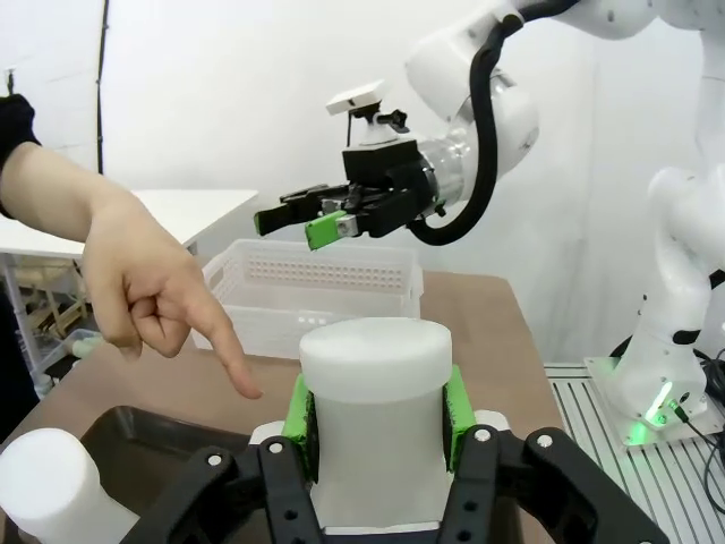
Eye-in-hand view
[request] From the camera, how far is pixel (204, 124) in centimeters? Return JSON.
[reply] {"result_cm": 136.0}
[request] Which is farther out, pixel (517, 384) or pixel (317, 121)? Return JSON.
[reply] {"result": "pixel (317, 121)"}
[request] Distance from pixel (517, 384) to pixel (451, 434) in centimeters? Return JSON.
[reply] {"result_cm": 38.5}
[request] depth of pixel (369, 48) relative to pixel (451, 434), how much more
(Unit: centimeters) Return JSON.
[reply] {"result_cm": 106.4}
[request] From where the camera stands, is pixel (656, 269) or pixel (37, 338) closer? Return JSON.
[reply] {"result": "pixel (656, 269)"}
